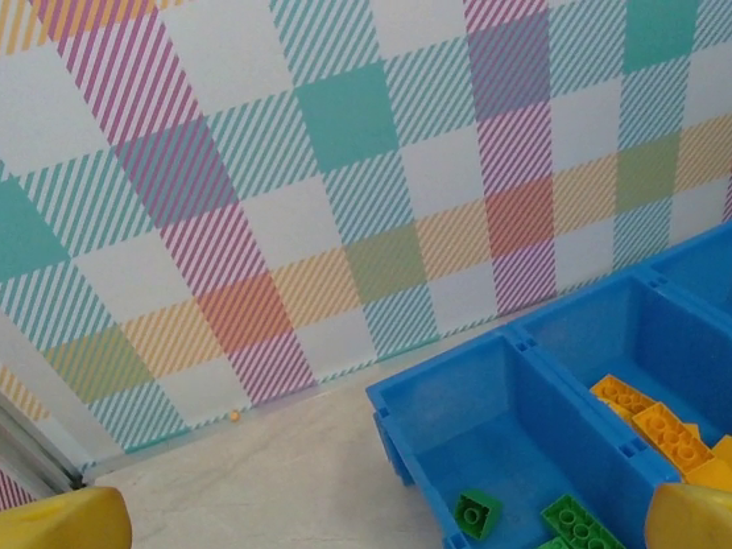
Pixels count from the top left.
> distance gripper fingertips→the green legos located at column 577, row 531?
401 millimetres
